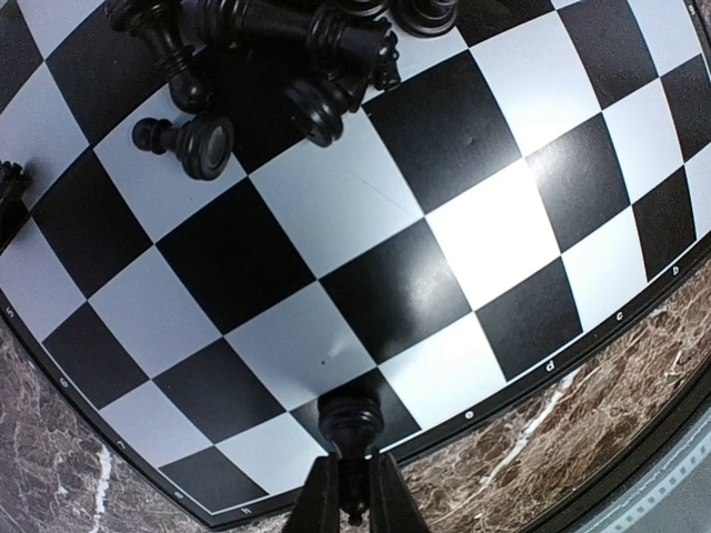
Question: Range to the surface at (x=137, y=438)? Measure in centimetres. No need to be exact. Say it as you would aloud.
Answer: Eleven centimetres

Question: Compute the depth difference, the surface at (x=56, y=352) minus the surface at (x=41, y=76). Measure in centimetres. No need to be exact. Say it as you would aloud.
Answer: Three centimetres

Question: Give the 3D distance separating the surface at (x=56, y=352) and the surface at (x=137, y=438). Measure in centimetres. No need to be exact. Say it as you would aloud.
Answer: Four centimetres

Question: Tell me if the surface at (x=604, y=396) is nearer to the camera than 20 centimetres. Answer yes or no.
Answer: Yes

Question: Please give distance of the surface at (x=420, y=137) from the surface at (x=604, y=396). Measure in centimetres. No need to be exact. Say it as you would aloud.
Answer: Fifteen centimetres

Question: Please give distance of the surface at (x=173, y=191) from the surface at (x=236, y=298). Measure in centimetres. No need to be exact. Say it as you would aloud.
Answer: Three centimetres

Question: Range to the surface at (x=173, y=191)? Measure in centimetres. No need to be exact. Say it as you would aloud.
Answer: Nine centimetres

